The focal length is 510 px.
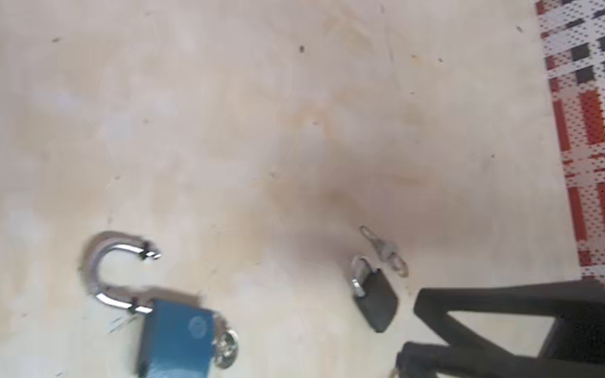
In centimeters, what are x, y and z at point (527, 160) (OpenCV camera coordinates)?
(24.9, -3.1, 61.3)

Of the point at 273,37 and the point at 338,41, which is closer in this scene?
the point at 273,37

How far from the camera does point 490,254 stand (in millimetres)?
511

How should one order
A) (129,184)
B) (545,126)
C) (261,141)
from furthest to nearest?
(545,126), (261,141), (129,184)

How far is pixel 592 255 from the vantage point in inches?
28.48

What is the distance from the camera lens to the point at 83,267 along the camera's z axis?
0.231 m

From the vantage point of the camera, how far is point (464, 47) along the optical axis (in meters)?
0.549

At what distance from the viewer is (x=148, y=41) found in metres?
0.277

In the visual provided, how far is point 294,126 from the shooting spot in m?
0.350

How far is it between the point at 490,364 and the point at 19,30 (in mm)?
248

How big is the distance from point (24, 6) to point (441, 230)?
0.359 metres

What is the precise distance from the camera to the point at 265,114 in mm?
332

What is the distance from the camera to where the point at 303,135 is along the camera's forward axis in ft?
1.162

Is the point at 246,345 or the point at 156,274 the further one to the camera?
the point at 246,345

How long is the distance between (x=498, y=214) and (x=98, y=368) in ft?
1.395

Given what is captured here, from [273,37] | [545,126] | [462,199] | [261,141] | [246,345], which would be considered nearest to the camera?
[246,345]

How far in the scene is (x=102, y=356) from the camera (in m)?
0.230

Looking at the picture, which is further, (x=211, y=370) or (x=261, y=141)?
(x=261, y=141)

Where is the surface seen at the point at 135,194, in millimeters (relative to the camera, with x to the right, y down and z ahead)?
(-87, 3, 256)

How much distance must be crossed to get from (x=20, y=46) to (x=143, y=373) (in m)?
0.156

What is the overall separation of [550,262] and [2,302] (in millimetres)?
565

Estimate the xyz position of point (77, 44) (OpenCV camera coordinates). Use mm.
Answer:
(-116, -69, 246)

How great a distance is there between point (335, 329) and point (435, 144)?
0.672 feet
